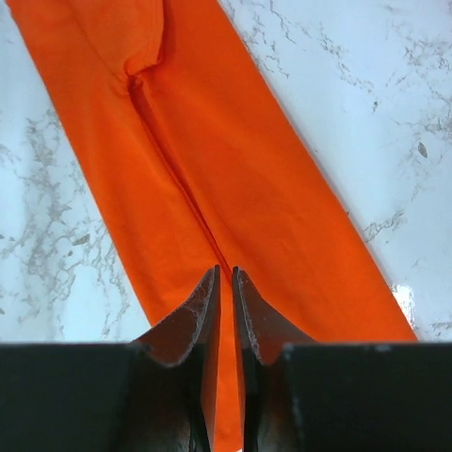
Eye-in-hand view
Quick check: fingertips to the orange cloth @ column 203, row 178, along the approach axis, how far, in cm?
Roughly 18.7 centimetres

How far is the orange cloth @ column 203, row 178 displaced sideways from the gripper fingers, in cm?
Left by 2.2 centimetres

